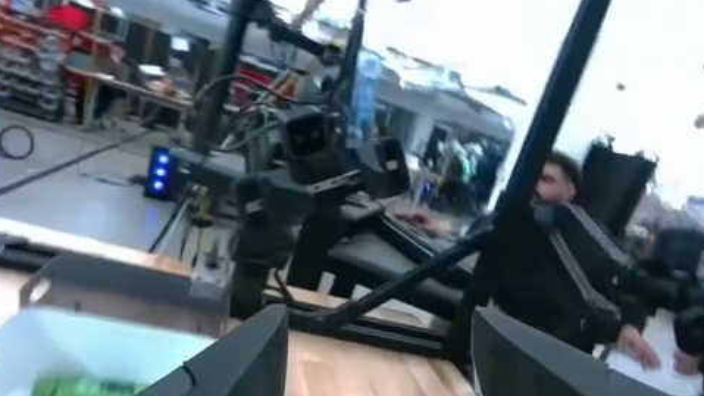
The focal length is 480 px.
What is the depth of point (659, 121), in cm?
302.9
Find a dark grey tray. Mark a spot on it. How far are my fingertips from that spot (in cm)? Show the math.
Where the fingertips would meet: pixel (381, 326), depth ≈ 11.0 cm
Dark grey tray: pixel (84, 283), depth ≈ 58.9 cm
Forward = object depth − fingertip depth = 58.9 − 11.0 = 47.9 cm
Right of the fingertips ≈ -32.5 cm
Down from the fingertips ≈ 3.1 cm
Distance = √(forward² + right² + down²) = √(47.9² + (-32.5)² + 3.1²) = 58.0 cm
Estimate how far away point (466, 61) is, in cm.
338.9
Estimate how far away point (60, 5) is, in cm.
411.5
